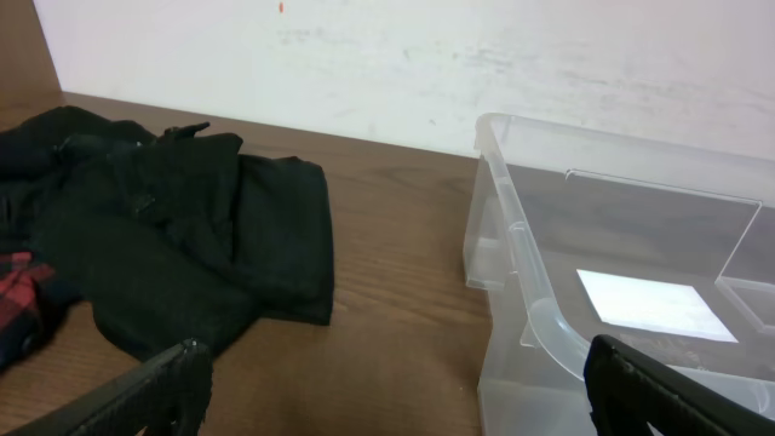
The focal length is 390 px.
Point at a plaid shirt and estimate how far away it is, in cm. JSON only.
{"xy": [26, 274], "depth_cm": 25.5}
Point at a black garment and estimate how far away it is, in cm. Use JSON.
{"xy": [178, 224], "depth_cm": 29.6}
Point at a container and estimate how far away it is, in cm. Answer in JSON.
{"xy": [620, 248], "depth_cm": 40.6}
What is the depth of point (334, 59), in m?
0.557
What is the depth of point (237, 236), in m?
0.310
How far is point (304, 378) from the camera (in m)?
0.263
